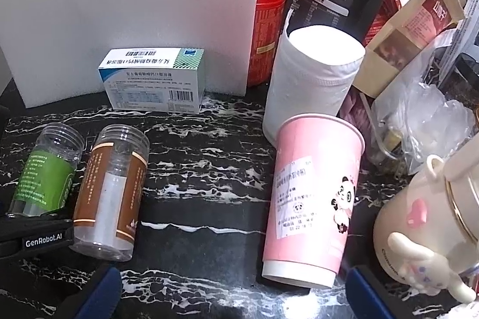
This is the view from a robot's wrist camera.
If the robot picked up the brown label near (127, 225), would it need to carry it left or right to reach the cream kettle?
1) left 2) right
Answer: 2
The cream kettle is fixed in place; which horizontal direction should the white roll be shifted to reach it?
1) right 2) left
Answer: 1
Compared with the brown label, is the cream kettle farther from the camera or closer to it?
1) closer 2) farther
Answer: 1
